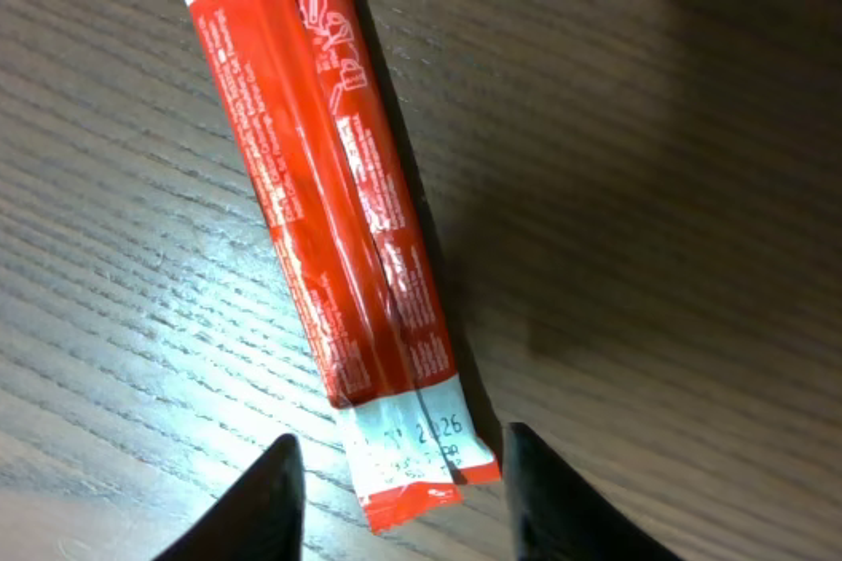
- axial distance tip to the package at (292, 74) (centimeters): 3
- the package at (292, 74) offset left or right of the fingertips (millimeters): left 18
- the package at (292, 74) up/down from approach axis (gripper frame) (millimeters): up 67
